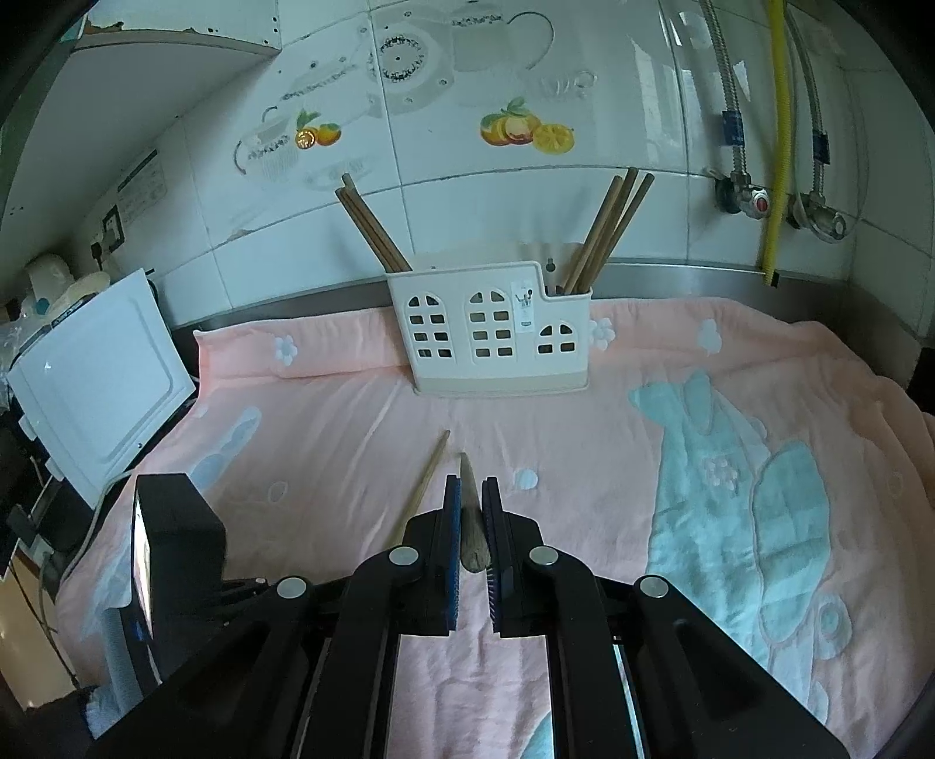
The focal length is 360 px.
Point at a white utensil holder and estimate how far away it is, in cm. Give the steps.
Location: (482, 327)
Opposite edges: (400, 328), (589, 315)
Apparent size = √((589 - 400)² + (328 - 315)²) = 189 px
Physical size ≈ 18.6 cm
Depth = focal length · physical size / apparent size = 360 · 18.6 / 189 = 35.4 cm
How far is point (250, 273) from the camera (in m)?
0.44
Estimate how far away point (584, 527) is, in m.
0.23
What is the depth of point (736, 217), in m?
0.30
